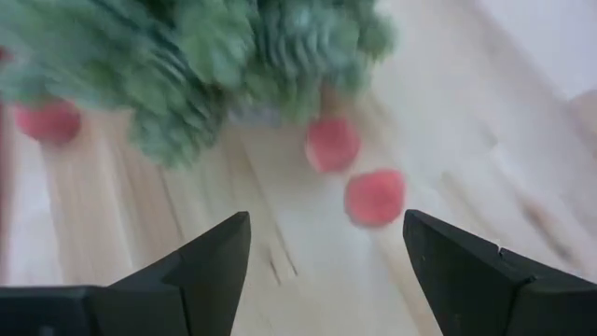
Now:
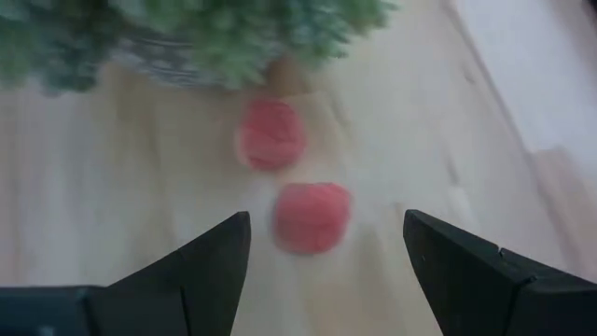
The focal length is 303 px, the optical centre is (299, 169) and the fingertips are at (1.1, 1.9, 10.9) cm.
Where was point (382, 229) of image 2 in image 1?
[435, 196]
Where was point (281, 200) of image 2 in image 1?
[349, 189]
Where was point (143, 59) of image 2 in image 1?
[238, 116]
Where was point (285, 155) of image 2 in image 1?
[346, 156]
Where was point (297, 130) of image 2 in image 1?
[351, 136]
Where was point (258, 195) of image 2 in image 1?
[331, 189]
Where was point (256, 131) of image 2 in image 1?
[321, 143]
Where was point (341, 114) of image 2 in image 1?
[386, 116]
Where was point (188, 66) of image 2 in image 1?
[265, 111]
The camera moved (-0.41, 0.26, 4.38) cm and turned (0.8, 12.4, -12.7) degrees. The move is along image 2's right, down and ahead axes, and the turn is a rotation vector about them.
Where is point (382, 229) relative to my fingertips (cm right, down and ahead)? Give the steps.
Match in image 1: (435, 196)
Lens distortion: small
Without the rotation = (435, 196) rotated by (-0.8, -12.4, 12.7) degrees = (354, 219)
Shift in x = 354 - 382 = -28 px
Pixels from centre = 354 - 299 = 55 px
Depth = (focal length × move right - pixels from centre × move ahead) / shift = (303 × (-0.41) - 55 × 4.38) / (-28) = (-124.23 - 240.9) / (-28) = -365.13 / (-28) = 13.0 cm
Right of the camera = (x - centre x) × depth / focal length = (382 - 299) × 13.0 / 303 = 3.6 cm
Down from the camera = (y - centre y) × depth / focal length = (229 - 169) × 13.0 / 303 = 2.6 cm
Offset = (right, down, depth) - fingertips = (3.6, 2.6, 13.0) - (1.1, 1.9, 10.9) = (2.5, 0.7, 2.1) cm
Is that point where the fingertips would close? no
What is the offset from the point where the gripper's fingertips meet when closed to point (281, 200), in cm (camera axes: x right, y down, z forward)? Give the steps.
Match in image 1: (349, 189)
Lens distortion: small
Without the rotation = (349, 189) rotated by (-0.8, -12.4, 12.7) degrees = (277, 196)
Shift in x = 277 - 281 = -4 px, too small to triangulate
Estimated depth ≈ 12.9 cm
Right of the camera = (x - centre x) × depth / focal length = (281 - 299) × 12.9 / 303 = -0.8 cm
Down from the camera = (y - centre y) × depth / focal length = (200 - 169) × 12.9 / 303 = 1.3 cm
Offset = (right, down, depth) - fingertips = (-0.8, 1.3, 12.9) - (1.1, 1.9, 10.9) = (-1.9, -0.6, 2.0) cm
Is that point where the fingertips would close? no
